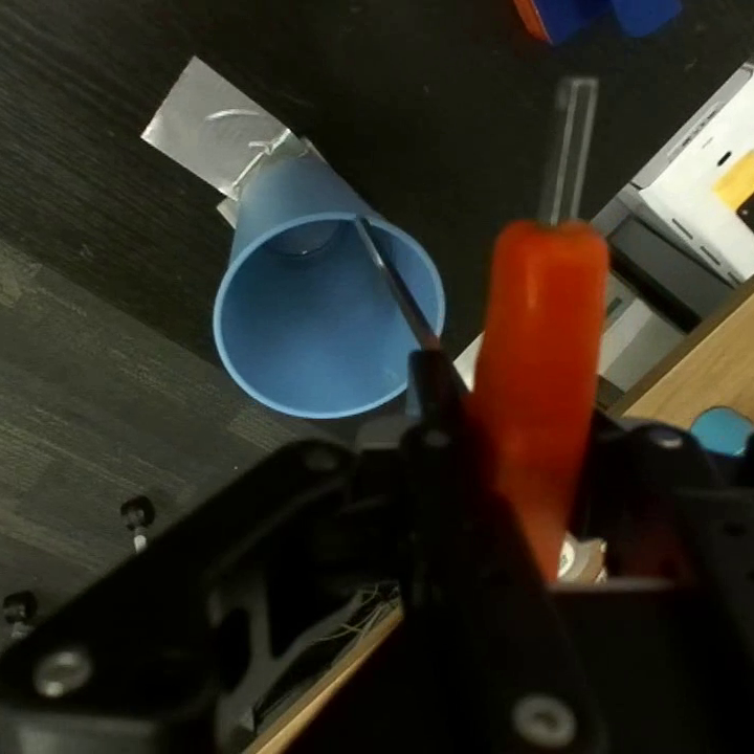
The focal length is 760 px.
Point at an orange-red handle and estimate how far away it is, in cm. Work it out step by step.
Location: (535, 385)
Endpoints: (475, 386), (592, 406)
Apparent span = √((592 - 475)² + (406 - 386)²) = 119 px
True span ≈ 2.1 cm
Depth = focal length × true span / apparent span = 760 × 2.1 / 119 = 13.4 cm
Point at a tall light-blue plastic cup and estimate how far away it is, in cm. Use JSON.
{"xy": [316, 344], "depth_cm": 36.3}
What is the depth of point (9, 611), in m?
1.73
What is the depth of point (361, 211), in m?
0.30
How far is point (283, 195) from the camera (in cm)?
31.8
